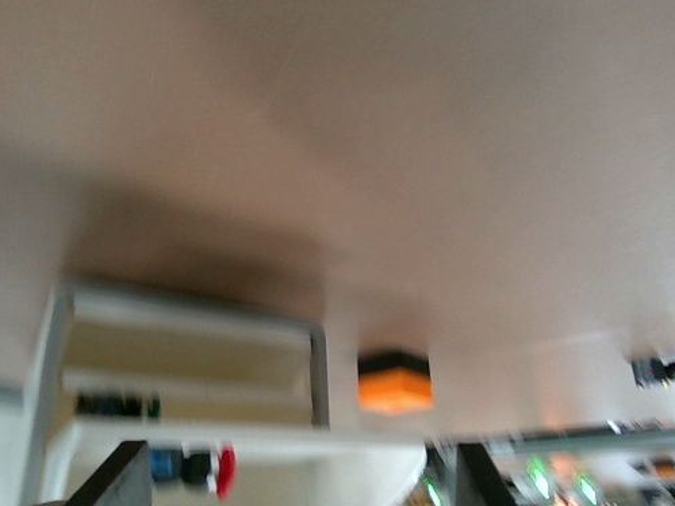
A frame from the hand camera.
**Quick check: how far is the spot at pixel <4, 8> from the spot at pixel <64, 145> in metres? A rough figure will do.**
0.09 m

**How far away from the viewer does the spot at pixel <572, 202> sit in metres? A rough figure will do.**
0.38 m

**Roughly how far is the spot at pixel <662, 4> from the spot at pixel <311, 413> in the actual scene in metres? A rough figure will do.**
0.47 m

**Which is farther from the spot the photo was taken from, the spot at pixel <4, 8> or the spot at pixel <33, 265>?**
the spot at pixel <33, 265>

